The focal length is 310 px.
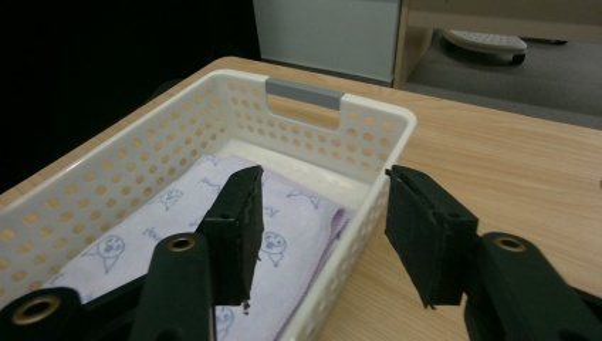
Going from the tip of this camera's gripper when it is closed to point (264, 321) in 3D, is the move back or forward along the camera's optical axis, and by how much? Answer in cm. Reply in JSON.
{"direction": "forward", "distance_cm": 8.4}

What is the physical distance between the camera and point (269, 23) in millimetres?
1448

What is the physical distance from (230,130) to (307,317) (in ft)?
0.847

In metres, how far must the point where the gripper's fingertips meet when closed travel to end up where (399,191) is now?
0.031

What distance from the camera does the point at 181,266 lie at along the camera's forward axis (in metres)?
0.060

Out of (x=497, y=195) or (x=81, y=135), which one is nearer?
(x=497, y=195)

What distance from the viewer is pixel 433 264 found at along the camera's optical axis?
0.233 feet

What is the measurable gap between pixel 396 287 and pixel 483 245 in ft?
0.560

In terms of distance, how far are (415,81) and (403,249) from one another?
5.118 feet

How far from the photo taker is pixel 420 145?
32.2 cm

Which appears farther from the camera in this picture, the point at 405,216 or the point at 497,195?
the point at 497,195

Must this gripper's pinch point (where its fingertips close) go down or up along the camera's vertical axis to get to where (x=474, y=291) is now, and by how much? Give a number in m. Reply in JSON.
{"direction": "down", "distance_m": 0.020}

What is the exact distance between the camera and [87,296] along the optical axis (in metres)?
0.210

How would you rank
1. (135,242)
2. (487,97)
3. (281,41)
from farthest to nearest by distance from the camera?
(281,41), (487,97), (135,242)

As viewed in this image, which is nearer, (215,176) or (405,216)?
(405,216)

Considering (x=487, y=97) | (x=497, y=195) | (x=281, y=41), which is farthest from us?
(x=281, y=41)

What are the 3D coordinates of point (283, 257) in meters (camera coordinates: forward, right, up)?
(0.222, -0.012, -0.063)

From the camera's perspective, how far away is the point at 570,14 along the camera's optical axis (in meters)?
0.967

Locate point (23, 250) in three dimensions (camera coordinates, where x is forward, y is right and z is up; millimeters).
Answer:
(213, -193, -56)

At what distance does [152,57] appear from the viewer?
3.301 feet

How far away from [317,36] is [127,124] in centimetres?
115.8

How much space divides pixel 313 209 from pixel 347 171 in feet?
0.210

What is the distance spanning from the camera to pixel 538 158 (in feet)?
0.961

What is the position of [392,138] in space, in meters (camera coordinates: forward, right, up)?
(0.243, 0.073, 0.025)

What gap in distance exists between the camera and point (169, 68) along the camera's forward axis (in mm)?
1069

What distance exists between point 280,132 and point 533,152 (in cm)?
24.9

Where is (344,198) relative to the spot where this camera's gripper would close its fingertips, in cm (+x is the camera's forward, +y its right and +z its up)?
(16.8, 3.1, -1.9)
